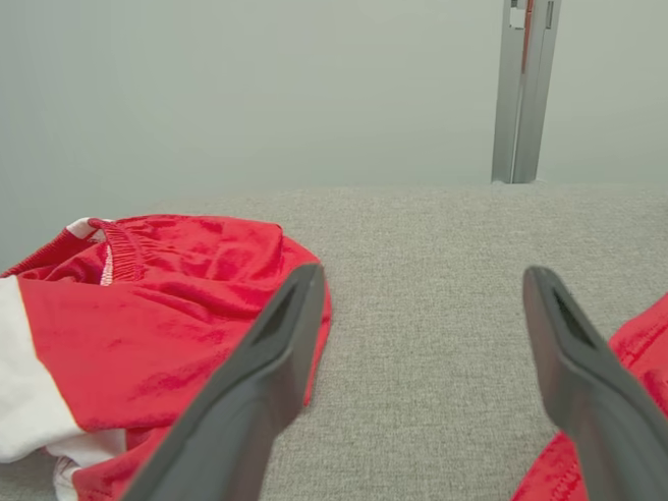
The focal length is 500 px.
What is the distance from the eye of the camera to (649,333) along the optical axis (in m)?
0.248

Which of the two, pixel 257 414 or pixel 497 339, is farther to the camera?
pixel 497 339

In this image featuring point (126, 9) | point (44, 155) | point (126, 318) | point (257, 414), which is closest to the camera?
point (257, 414)

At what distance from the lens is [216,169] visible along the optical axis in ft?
2.737

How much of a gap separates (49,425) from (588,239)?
0.339 metres

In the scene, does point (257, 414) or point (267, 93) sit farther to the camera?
point (267, 93)

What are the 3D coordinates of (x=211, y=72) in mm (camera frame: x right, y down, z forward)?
(-176, -261, 753)

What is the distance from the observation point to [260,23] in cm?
70.7

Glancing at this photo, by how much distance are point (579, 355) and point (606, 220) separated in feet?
1.135

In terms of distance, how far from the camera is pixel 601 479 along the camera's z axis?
0.064m

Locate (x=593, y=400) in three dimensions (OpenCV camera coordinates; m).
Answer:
(0.039, 0.023, 0.069)

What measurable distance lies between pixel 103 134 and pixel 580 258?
0.758 metres

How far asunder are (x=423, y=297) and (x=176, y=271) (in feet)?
0.508

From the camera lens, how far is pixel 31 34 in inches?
29.99

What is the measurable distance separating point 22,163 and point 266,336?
37.13 inches

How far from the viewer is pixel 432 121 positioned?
0.741m

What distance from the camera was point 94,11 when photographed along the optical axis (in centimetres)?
73.2

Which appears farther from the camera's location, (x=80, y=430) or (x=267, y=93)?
(x=267, y=93)

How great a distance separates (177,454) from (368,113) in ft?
2.377

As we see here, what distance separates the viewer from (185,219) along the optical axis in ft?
1.371

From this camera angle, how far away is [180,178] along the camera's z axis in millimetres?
851

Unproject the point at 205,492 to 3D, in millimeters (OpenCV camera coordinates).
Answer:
(-16, 31, 65)

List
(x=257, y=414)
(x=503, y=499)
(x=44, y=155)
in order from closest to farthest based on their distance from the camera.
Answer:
(x=257, y=414) < (x=503, y=499) < (x=44, y=155)
